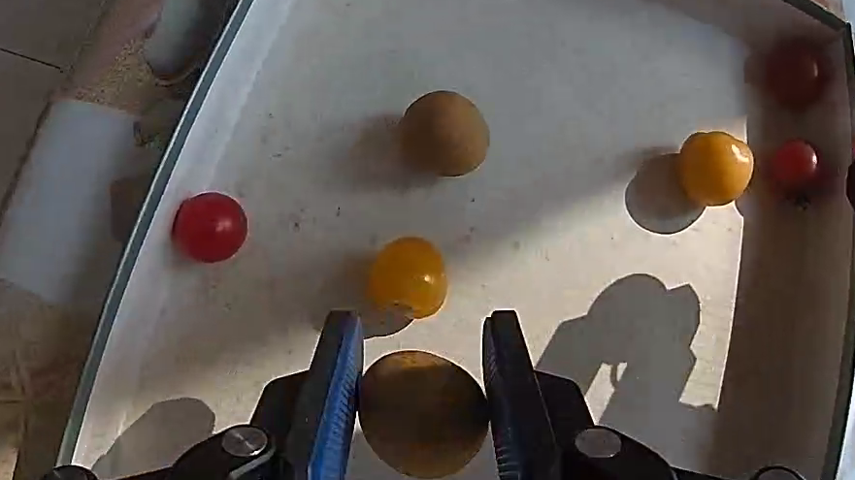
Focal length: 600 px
1. Scanning this photo from bottom to top, which do you reach first, the tan round fruit at (419, 407) or the brown round fruit at (446, 136)? Return JSON.
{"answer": "the tan round fruit"}
2. Is it correct to say that the tan round fruit at (419, 407) sits nearer to the camera than the brown round fruit at (446, 136)? Return JSON.
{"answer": "yes"}
